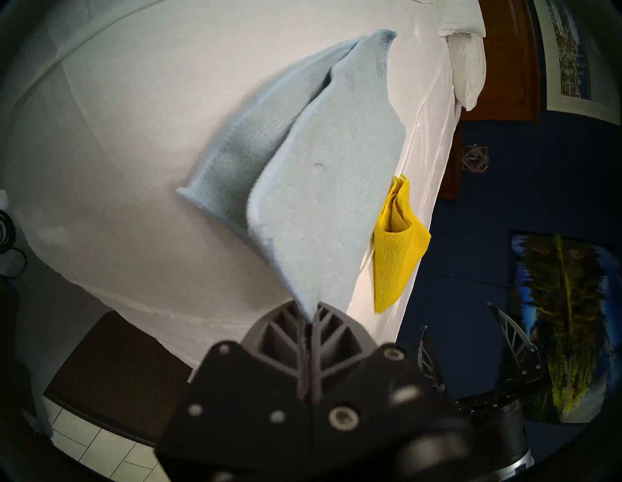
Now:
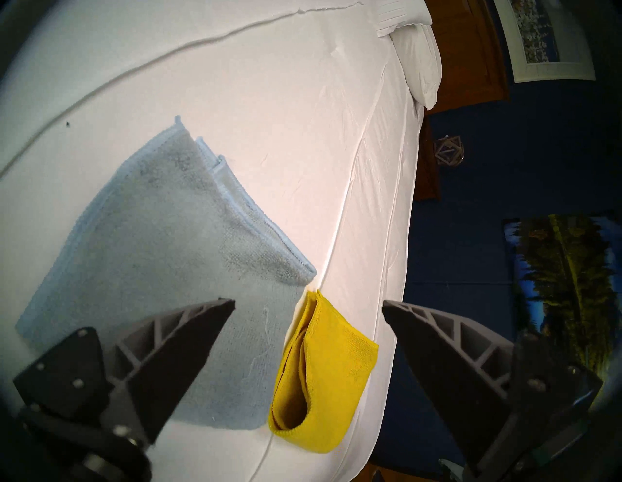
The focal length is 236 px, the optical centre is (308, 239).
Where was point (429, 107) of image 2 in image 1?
[468, 108]
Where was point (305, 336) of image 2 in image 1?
[396, 195]
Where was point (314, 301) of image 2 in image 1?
[400, 182]
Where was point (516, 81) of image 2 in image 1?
[548, 108]
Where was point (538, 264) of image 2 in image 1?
[536, 274]
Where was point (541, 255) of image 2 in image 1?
[541, 267]
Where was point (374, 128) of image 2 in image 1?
[430, 102]
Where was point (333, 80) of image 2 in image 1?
[413, 51]
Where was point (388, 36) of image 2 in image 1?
[445, 38]
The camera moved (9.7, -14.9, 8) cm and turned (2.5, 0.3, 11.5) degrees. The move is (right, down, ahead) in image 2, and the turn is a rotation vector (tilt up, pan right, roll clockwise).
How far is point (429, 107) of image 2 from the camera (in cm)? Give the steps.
Match in image 1: (468, 108)
Lens distortion: too large to triangulate
Depth by eye: about 104.4 cm
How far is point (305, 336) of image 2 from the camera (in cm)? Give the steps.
Match in image 1: (396, 195)
Lens distortion: small
Without the rotation = (396, 195) rotated by (-2.5, -0.3, -11.5) degrees = (384, 189)
Shift in y = 189 - 336 = -147 px
Pixels from centre = 189 - 239 = -50 px
Depth = (focal length * move down - pixels from centre * move ahead) / shift = (236 * (-14.9) - (-50) * 8) / (-147) = (-3516.4 - (-400)) / (-147) = -3116.4 / (-147) = 21.2 cm
